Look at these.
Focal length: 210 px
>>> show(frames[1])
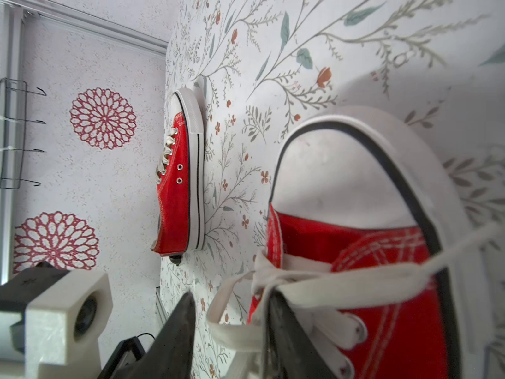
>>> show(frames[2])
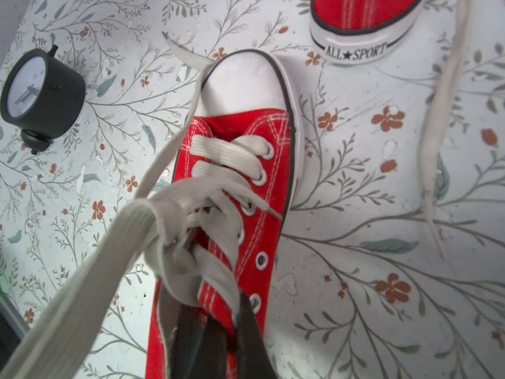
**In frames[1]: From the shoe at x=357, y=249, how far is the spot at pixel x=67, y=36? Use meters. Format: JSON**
{"value_m": 0.822}

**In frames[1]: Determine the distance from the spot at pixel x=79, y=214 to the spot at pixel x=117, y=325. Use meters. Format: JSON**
{"value_m": 0.338}

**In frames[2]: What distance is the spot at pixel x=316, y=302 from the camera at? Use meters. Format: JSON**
{"value_m": 0.138}

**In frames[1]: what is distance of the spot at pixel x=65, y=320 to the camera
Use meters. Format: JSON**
{"value_m": 0.084}

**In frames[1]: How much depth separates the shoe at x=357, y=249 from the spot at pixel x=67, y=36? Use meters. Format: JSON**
{"value_m": 0.440}

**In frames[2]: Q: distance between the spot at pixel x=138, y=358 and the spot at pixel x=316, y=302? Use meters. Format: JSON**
{"value_m": 0.145}

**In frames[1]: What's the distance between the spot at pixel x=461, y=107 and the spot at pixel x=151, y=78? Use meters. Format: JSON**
{"value_m": 0.761}

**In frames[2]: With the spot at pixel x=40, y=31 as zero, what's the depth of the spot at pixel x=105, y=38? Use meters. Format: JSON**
{"value_m": -0.050}

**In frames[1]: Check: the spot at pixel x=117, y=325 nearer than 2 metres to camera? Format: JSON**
{"value": true}

